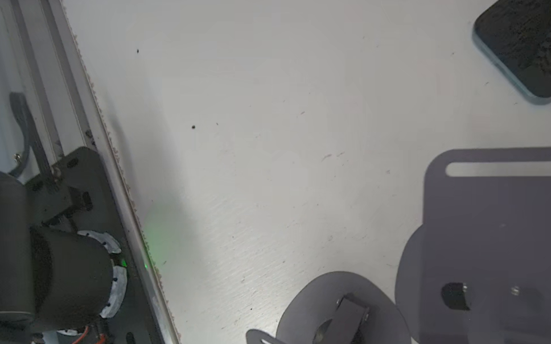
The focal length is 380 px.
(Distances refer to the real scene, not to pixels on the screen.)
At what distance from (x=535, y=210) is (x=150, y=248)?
254 millimetres

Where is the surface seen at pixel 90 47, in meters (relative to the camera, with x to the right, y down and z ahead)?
(-0.161, -0.101, 0.371)

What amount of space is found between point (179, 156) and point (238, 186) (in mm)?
57

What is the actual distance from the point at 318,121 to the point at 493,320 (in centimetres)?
16.9

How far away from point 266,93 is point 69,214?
17.9 centimetres

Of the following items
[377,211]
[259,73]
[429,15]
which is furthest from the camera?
[259,73]

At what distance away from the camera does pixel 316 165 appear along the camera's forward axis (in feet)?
0.89

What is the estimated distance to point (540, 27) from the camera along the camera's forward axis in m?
0.24

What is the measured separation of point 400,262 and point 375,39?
6.01 inches

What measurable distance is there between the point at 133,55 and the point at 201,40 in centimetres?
6.5

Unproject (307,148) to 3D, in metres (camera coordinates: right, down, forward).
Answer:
(0.026, -0.015, 0.277)

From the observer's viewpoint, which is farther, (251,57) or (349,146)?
(251,57)

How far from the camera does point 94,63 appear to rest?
36.4 cm

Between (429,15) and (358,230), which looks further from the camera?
(429,15)

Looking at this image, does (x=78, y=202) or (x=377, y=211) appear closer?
(x=377, y=211)

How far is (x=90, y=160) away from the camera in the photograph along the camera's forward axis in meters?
0.33

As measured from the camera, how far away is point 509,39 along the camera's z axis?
245 millimetres

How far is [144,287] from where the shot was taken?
0.29 m

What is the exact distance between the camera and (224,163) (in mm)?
295

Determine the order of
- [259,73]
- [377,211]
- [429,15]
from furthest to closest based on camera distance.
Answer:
[259,73] → [429,15] → [377,211]

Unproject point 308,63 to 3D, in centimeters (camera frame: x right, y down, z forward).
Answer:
(2.8, -7.4, 29.5)

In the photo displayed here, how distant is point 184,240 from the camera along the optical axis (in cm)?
28.8

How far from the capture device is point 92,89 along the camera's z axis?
358 millimetres
